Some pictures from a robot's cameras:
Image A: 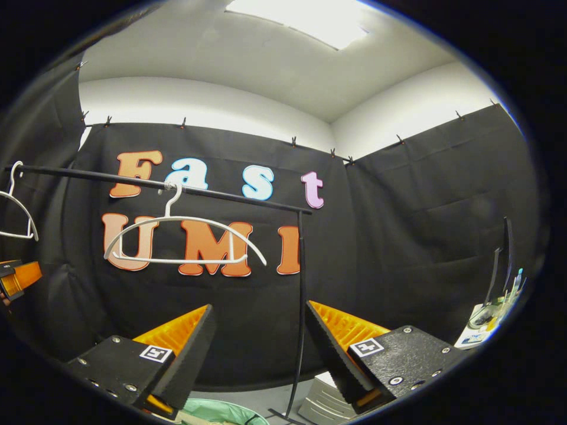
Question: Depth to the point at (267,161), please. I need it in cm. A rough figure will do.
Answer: 124 centimeters

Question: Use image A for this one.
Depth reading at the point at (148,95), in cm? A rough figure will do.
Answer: 109 centimeters

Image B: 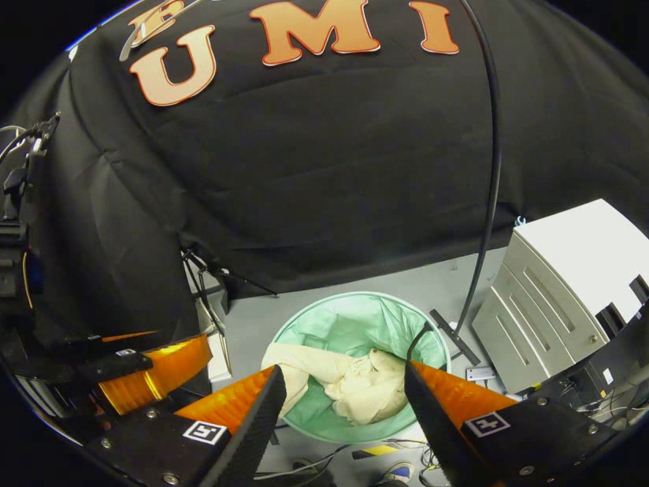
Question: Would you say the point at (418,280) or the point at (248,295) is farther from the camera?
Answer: the point at (248,295)

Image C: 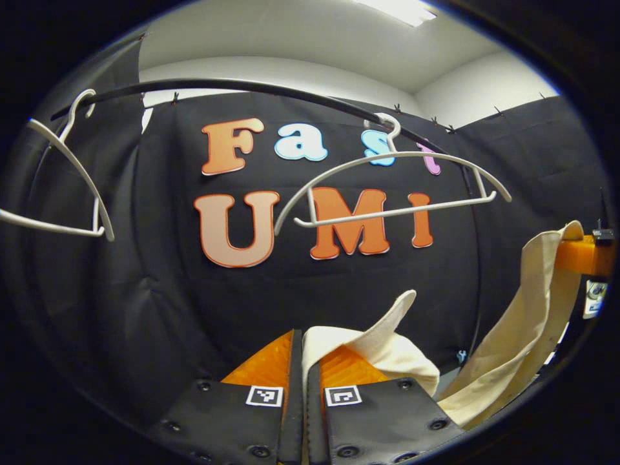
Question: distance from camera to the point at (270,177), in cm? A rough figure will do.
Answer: 76 centimeters

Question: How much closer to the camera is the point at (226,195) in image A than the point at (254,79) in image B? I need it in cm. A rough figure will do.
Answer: 13 centimeters

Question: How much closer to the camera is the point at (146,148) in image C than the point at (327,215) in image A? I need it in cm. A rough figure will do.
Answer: 73 centimeters

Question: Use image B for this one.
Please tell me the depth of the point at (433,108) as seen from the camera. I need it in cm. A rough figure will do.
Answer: 65 centimeters

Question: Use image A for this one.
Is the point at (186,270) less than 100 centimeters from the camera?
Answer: yes

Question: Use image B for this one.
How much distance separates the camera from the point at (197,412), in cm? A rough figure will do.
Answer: 8 centimeters

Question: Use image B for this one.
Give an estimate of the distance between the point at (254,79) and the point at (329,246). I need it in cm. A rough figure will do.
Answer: 73 centimeters

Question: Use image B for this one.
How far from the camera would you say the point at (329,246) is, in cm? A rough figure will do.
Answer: 97 centimeters

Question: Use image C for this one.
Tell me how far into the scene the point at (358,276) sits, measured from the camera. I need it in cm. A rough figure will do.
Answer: 74 centimeters

